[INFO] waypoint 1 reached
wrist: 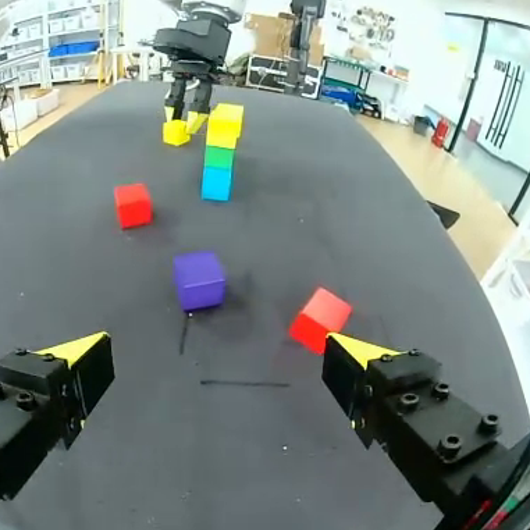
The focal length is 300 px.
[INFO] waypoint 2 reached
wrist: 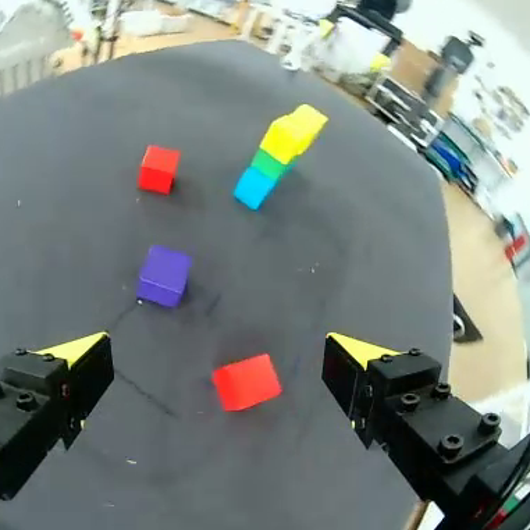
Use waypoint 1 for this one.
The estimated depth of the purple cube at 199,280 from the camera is 19.6 centimetres.
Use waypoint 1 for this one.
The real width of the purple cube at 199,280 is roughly 3.3 centimetres.
